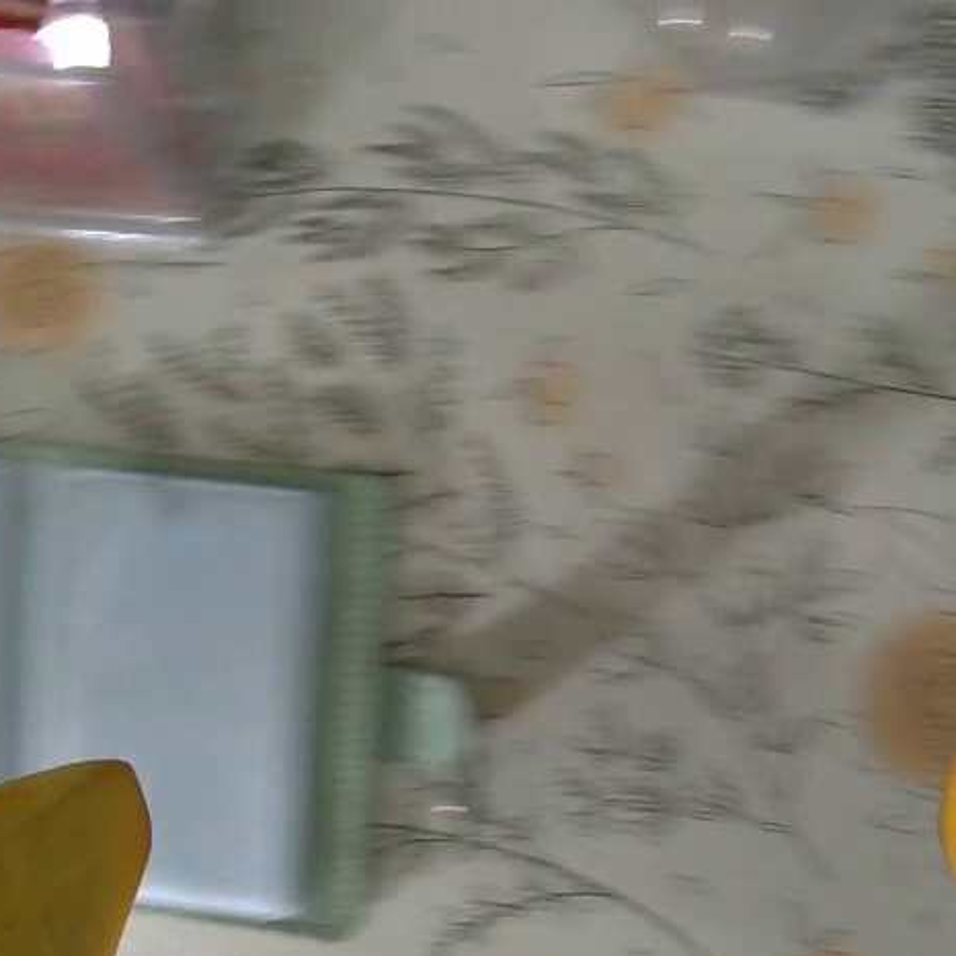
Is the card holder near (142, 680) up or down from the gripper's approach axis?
Down

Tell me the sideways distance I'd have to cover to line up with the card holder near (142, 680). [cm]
Left by 9.0 cm

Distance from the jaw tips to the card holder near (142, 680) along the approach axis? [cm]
7.7 cm

